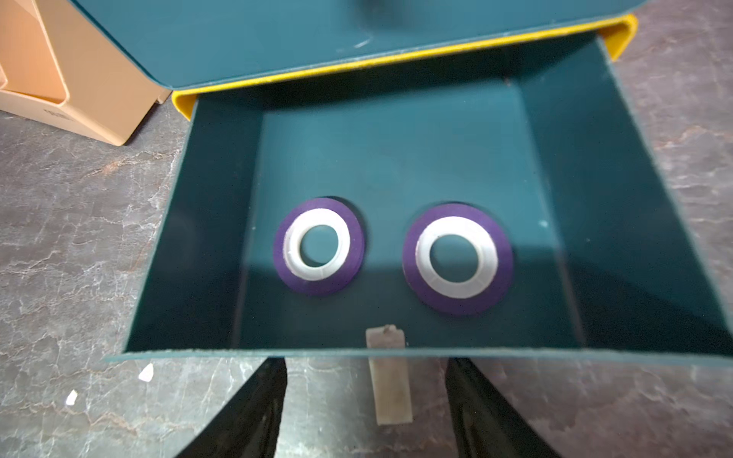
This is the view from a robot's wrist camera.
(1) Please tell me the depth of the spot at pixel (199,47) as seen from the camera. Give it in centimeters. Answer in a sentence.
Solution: Its depth is about 9.7 centimetres.
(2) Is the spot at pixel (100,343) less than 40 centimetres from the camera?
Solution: yes
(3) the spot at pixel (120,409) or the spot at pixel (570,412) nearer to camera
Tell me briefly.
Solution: the spot at pixel (570,412)
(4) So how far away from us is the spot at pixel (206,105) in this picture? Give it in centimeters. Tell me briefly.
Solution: Depth: 13.1 centimetres.
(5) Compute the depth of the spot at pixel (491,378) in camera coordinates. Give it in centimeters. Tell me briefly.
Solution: Roughly 12.1 centimetres from the viewpoint.
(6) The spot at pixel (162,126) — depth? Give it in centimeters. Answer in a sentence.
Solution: I'd say 22.6 centimetres.
